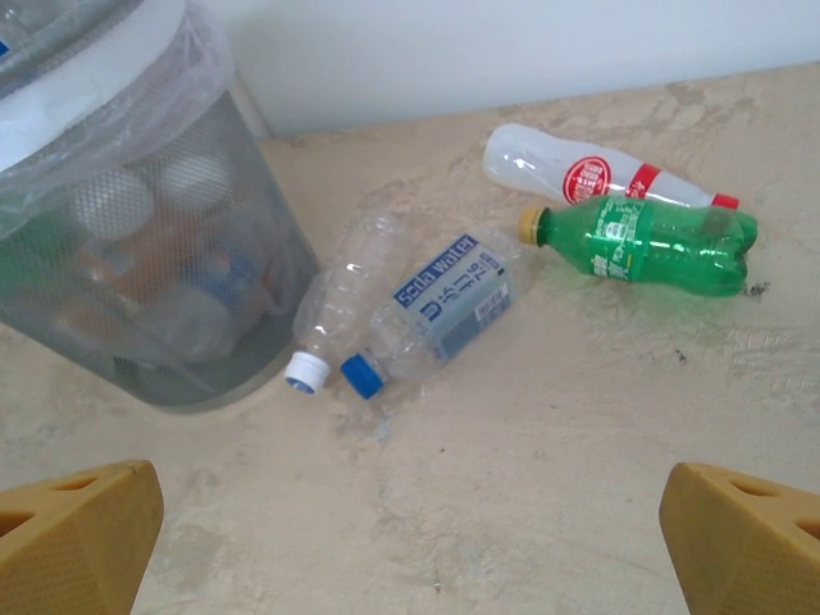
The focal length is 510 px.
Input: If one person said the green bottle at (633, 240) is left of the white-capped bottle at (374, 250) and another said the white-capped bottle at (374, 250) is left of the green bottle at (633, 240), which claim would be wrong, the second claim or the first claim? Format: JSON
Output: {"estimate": "the first claim"}
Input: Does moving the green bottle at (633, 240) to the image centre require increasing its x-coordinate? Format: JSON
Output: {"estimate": "no"}
